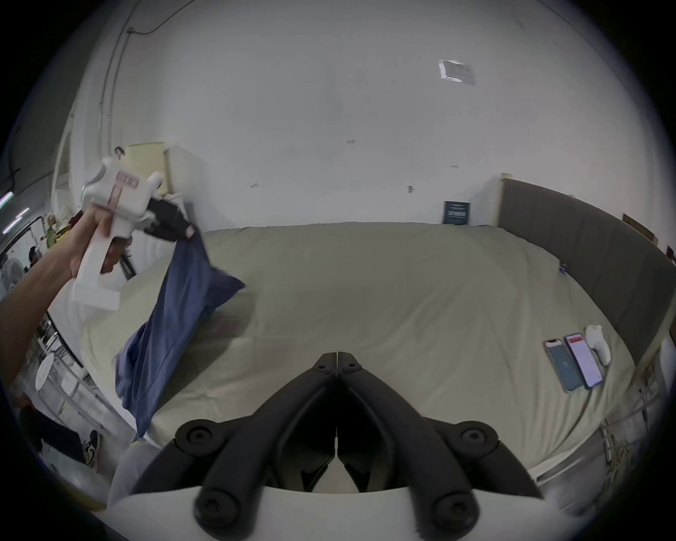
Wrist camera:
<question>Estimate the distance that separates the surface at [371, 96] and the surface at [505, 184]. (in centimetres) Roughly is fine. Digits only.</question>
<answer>88</answer>
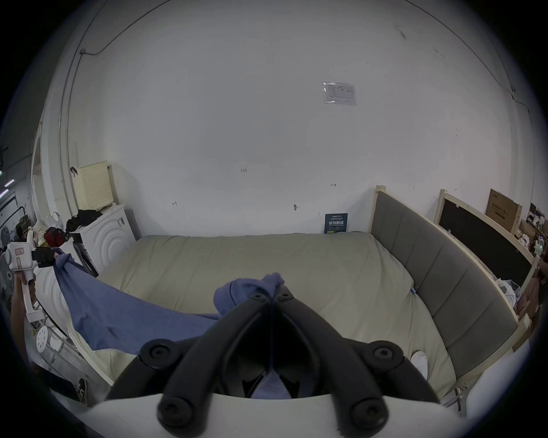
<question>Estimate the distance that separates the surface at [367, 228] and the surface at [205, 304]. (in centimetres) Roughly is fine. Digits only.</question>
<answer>122</answer>
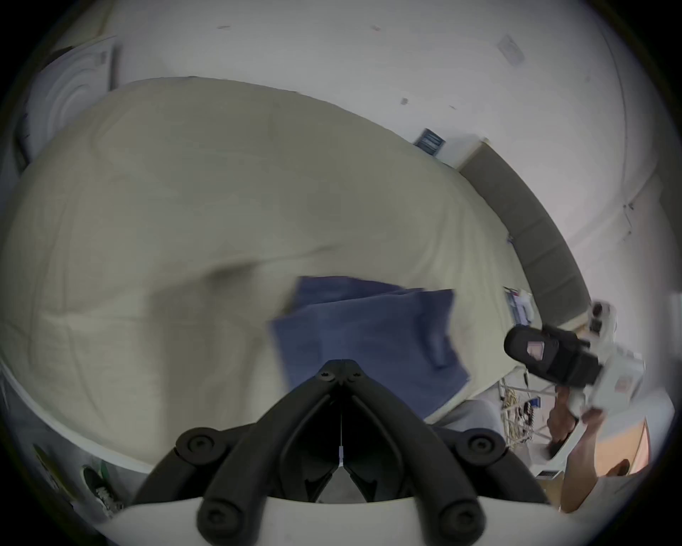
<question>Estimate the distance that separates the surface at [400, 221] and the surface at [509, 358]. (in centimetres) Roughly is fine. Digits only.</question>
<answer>44</answer>
